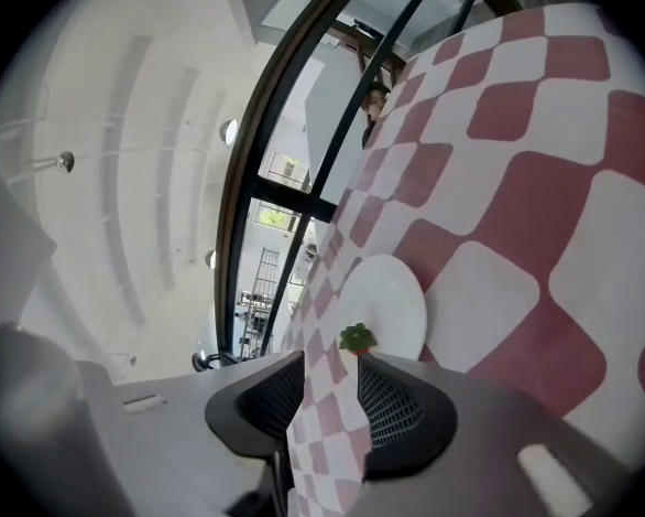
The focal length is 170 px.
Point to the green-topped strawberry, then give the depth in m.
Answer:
[358,337], 0.161 m

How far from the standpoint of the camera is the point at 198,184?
3.699 m

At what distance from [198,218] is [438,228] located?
565.7cm

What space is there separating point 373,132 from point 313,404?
571 millimetres

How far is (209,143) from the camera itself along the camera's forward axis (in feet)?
11.050

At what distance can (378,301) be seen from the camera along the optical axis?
0.617ft

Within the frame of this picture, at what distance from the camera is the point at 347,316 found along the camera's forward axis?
9.38 inches

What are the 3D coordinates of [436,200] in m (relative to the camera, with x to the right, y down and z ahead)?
(0.113, -0.060, 0.142)

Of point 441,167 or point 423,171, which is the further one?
point 423,171

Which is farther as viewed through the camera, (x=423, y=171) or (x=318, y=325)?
(x=318, y=325)

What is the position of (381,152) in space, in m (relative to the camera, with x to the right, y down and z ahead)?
(0.102, -0.188, 0.258)

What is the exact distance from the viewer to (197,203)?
3.959 metres

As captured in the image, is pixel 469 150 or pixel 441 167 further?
pixel 441 167

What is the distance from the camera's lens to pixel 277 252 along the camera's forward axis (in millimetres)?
6230

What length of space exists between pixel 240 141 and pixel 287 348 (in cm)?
60.6

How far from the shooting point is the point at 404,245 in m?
0.171

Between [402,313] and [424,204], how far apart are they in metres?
0.116

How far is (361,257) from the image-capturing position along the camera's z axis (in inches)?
9.69

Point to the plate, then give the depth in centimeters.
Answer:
(391,302), 16.8 centimeters
